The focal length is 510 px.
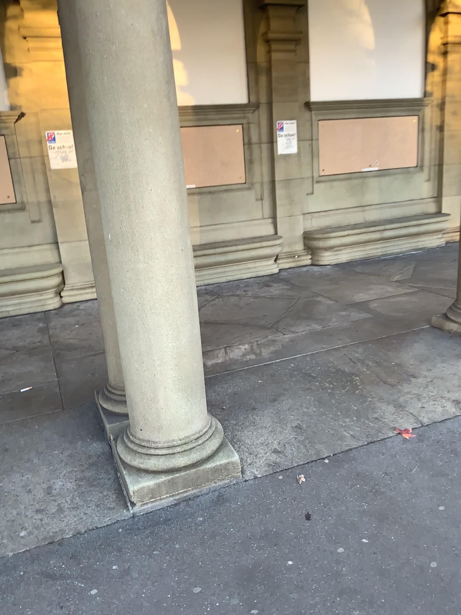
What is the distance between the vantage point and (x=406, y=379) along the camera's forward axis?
355cm

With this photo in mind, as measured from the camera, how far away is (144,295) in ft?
7.68

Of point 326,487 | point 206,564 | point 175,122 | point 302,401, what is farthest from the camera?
point 302,401

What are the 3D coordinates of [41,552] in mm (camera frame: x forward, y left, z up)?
(2201, 816, -1089)

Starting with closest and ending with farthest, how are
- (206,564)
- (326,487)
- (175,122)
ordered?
(206,564) → (175,122) → (326,487)

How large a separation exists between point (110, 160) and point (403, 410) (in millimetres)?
2248

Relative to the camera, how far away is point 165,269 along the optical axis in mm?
2328

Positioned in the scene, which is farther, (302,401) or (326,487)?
(302,401)

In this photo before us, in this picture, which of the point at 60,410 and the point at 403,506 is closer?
the point at 403,506

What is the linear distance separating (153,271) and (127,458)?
96 cm

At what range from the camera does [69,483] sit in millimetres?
2650

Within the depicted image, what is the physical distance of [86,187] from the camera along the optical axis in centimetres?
251

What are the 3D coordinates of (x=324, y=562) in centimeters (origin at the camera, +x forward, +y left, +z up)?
(205, -38, -105)

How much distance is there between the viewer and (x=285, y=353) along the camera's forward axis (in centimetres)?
415

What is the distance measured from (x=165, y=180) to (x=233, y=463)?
1.44 metres

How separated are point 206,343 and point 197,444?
6.29ft

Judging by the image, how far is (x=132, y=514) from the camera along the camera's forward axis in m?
2.39

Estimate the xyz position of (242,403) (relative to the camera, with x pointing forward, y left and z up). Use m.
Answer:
(3.38, -0.09, -0.68)

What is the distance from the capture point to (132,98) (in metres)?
2.11

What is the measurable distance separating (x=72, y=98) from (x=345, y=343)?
2.88 meters

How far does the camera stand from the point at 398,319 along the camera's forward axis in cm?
468

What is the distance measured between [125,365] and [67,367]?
1.80m

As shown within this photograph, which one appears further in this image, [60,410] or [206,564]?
[60,410]
